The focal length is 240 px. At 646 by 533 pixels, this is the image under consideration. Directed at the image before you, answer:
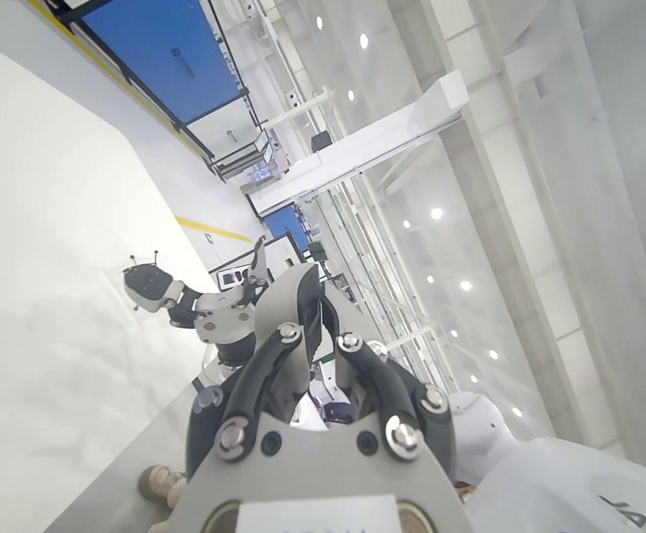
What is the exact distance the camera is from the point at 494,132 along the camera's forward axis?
2164 millimetres

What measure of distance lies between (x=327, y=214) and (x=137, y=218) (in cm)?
451.2

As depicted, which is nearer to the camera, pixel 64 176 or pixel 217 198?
pixel 64 176

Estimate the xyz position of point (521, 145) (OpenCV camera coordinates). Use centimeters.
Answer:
(193.0, -132.3, 214.4)

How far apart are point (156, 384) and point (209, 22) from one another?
2.86m

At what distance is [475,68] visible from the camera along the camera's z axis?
209.4 centimetres

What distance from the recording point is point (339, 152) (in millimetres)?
2790

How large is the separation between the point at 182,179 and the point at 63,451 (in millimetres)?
2545

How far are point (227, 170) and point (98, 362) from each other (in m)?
3.99

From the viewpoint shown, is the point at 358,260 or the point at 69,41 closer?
the point at 69,41

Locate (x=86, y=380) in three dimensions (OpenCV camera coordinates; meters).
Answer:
(-0.256, 0.107, 0.243)

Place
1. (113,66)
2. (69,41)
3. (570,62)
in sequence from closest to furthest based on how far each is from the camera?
1. (69,41)
2. (570,62)
3. (113,66)

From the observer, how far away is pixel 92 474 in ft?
0.68

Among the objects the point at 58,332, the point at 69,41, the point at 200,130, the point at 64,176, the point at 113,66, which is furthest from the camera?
the point at 200,130

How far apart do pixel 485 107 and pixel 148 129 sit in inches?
122.07

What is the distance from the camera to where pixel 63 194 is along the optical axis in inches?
12.64

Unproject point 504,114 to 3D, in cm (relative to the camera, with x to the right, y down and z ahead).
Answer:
(175.4, -160.5, 212.9)

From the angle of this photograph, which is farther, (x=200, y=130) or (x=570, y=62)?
(x=200, y=130)

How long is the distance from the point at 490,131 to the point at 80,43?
3.39 m

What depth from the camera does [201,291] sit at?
543mm

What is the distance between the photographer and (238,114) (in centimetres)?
285.6

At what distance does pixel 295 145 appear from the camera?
4.41 metres

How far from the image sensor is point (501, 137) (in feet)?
7.10
